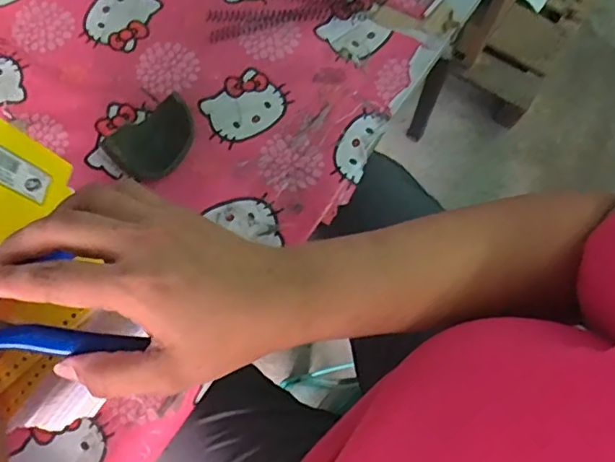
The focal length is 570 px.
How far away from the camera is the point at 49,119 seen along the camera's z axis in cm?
59.6

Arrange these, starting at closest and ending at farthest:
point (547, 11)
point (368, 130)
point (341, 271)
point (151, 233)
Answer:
1. point (151, 233)
2. point (341, 271)
3. point (368, 130)
4. point (547, 11)

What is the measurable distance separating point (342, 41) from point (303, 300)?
407mm

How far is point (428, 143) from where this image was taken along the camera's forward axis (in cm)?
137.4

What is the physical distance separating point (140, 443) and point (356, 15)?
48.4cm

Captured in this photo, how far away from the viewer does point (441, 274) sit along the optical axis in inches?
12.93

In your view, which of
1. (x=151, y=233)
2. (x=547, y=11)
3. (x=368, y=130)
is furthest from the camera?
(x=547, y=11)

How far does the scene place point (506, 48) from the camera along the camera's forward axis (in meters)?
1.331

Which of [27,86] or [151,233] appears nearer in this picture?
[151,233]

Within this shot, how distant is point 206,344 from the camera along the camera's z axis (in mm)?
275

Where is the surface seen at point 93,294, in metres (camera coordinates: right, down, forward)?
(-0.096, 0.029, 0.256)

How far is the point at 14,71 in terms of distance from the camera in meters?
0.607

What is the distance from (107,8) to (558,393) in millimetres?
608

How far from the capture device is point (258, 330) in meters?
0.286

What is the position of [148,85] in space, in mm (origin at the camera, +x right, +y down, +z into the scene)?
(-168, -154, 604)

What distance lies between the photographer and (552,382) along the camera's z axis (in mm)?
218

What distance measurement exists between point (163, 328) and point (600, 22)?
1.658 meters

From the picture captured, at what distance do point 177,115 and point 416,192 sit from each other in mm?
266

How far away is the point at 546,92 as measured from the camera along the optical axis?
1323 millimetres

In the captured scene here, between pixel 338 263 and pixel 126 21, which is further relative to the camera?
pixel 126 21

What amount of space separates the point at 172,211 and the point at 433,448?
17.0 cm

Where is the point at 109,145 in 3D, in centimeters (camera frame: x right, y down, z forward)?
(-19.0, -8.2, 54.9)

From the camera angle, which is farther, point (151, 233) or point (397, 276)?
point (397, 276)
